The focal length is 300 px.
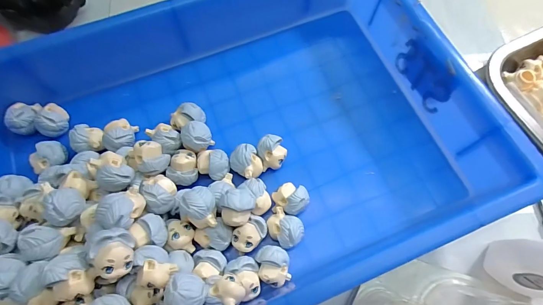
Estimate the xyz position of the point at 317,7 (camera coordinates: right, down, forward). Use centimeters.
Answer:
(4.6, -14.5, 30.1)

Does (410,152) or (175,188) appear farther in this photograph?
(410,152)

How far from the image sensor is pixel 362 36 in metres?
0.30

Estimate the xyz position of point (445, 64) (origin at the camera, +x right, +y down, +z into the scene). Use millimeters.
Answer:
(130, -66, 225)

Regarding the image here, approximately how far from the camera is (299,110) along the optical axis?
27.6 cm

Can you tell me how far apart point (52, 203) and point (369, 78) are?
270mm

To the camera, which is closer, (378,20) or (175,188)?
(175,188)

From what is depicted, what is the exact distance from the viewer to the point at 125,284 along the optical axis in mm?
189

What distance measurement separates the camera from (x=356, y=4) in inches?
11.81

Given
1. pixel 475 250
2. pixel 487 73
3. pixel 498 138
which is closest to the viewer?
pixel 498 138

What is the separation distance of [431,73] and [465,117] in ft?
0.14

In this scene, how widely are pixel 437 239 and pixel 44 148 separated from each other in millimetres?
288

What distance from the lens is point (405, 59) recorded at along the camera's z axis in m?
0.27

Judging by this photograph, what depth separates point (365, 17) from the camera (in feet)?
0.97

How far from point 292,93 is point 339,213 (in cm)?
11.7

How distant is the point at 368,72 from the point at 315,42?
0.06 m

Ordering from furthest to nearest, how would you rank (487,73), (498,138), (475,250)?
1. (487,73)
2. (475,250)
3. (498,138)

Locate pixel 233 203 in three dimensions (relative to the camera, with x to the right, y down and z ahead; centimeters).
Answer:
(-2.5, 3.5, 20.2)

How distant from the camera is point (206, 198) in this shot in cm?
20.7

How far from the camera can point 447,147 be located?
0.833 ft

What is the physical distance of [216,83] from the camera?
11.10 inches

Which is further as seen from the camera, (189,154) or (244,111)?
(244,111)

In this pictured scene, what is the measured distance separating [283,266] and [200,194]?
76 mm
